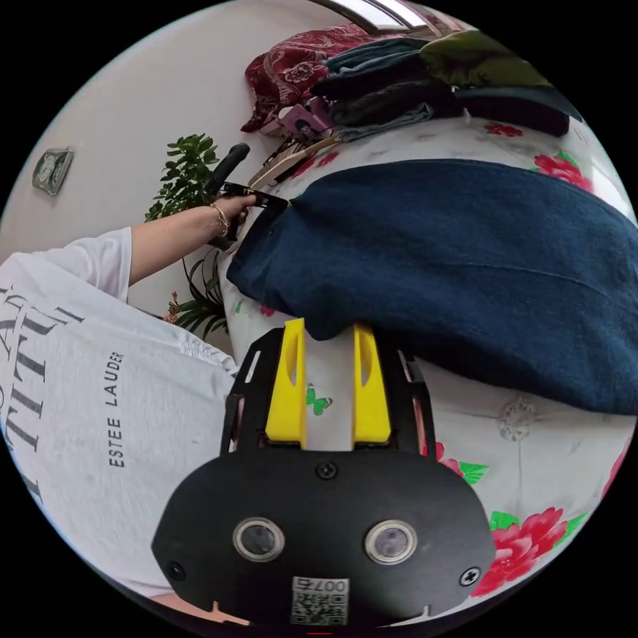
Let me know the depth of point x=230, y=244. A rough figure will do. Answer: about 66 cm
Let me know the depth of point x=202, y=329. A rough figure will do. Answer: about 105 cm
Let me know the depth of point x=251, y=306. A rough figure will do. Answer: about 37 cm
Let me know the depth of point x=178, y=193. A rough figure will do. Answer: about 47 cm
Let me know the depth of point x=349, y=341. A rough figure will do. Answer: about 20 cm
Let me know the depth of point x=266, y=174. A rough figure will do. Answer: about 59 cm
